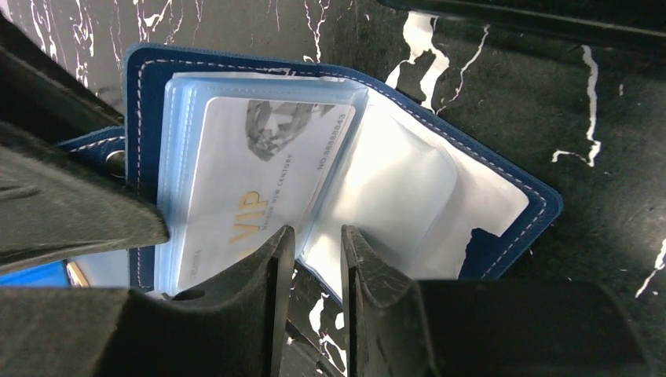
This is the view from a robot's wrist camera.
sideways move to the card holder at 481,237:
right 2.2 inches
